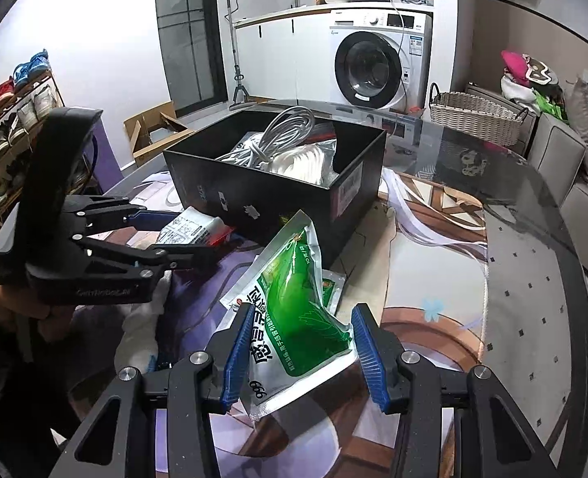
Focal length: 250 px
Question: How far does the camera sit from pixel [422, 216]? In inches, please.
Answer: around 8.8 in

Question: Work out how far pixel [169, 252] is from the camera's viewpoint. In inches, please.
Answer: around 6.4 in

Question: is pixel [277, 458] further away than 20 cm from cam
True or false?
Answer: false

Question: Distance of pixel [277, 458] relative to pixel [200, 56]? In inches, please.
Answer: around 100.6 in

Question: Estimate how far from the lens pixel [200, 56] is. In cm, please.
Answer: around 172.4 cm

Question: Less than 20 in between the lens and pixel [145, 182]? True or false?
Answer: true

